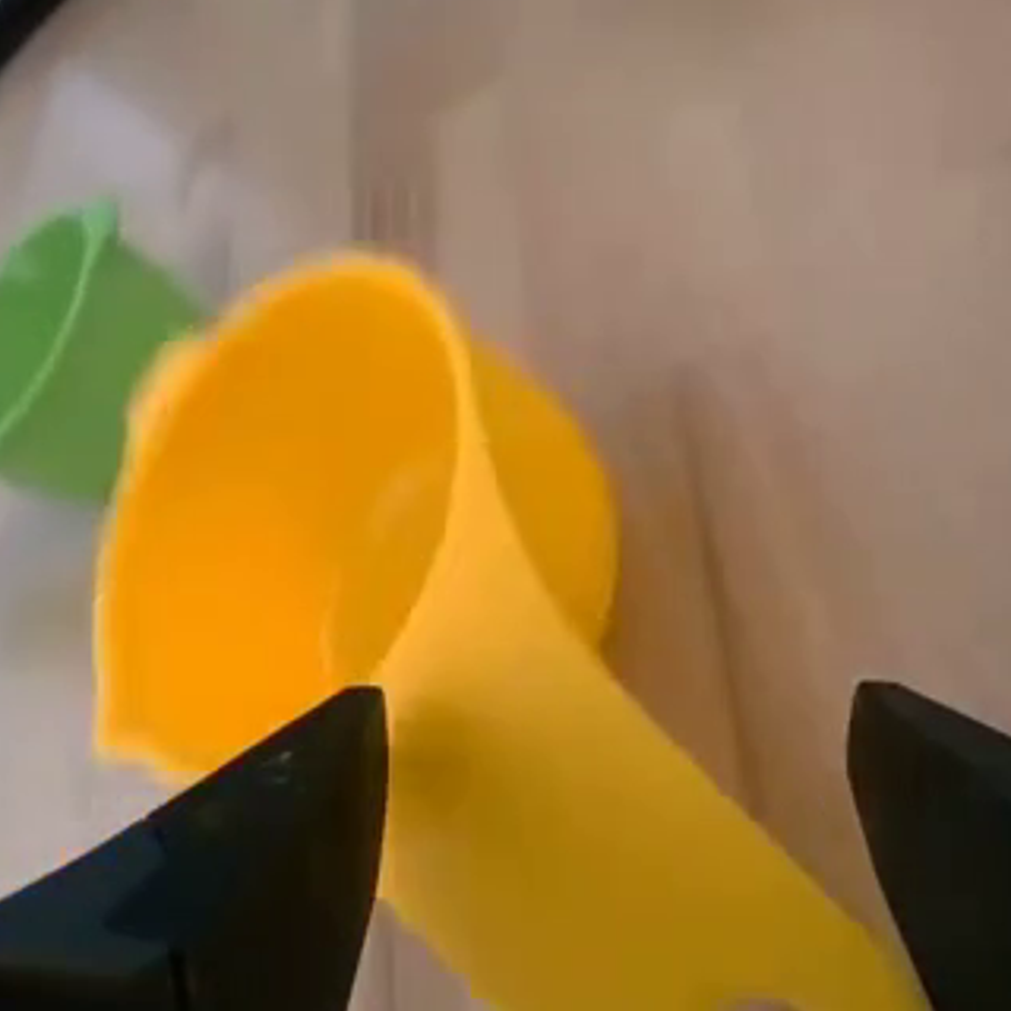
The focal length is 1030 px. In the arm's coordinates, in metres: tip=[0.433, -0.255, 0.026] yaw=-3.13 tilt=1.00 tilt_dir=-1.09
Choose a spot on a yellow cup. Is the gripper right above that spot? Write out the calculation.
Yellow cup: at (352, 529)
Going straight down, the gripper lands at: (624, 743)
Offset right in the picture ≈ -0.060 m
Offset up in the picture ≈ 0.054 m
Picture right, in the arm's axes = (cos(yaw), sin(yaw)) = (cos(-3.13), sin(-3.13)) = (-1.000, -0.012)
Picture up, in the arm's axes = (-sin(yaw), cos(yaw)) = (0.012, -1.000)
Move = offset right × picture right + offset up × picture up = -0.060 × (-1.000, -0.012) + 0.054 × (0.012, -1.000) = (0.061, -0.053) m
New position = tip + move = (0.433, -0.255) + (0.061, -0.053) = (0.494, -0.308) m
Distance to move = √(0.061² + (-0.053)²) = 0.081 m
Lined up (within 0.02 m)? 0.081 ≥ 0.02, so no
